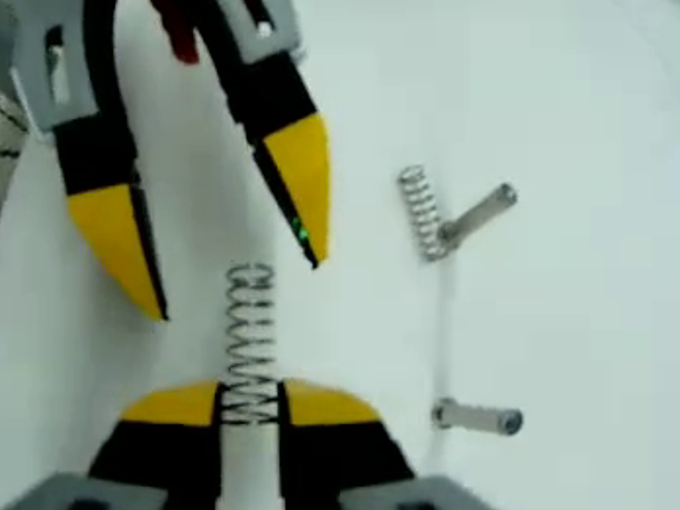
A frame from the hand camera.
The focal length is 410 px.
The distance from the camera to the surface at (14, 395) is 0.146 metres.
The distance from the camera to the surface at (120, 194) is 0.107 metres.
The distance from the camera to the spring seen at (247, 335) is 0.187 metres.
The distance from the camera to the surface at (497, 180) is 0.249 metres.
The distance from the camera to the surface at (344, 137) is 0.229 metres.
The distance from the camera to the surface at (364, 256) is 0.212 metres.
